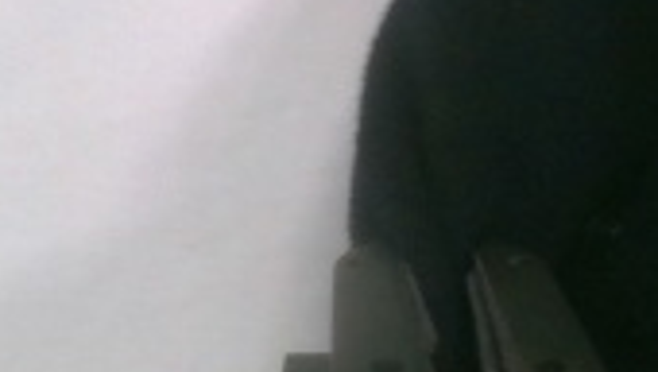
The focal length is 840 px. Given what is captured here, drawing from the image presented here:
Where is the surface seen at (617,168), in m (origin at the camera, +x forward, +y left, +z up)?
(0.148, -0.051, 0.003)

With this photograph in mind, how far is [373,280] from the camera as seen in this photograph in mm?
107

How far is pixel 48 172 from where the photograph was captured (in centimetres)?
14.0

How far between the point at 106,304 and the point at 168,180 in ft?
0.077

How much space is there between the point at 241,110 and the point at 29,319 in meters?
0.051

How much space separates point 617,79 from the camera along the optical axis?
0.490ft

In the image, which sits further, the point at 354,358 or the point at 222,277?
the point at 222,277

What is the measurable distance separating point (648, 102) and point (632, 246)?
27mm

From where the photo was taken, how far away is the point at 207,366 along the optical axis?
0.437 feet

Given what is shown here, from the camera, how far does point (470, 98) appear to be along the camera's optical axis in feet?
0.448

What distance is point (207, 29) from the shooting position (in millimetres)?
156

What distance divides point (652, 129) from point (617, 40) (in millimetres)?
18

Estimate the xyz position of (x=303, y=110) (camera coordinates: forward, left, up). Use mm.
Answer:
(154, 4, 13)

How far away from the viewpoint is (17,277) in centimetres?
13.3

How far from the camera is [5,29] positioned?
0.487ft

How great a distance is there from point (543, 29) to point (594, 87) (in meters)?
0.013

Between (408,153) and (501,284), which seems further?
(408,153)

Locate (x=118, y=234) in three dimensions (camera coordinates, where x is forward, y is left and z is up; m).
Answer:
(0.139, 0.035, -0.008)

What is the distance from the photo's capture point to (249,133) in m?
0.150

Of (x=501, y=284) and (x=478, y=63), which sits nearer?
(x=501, y=284)
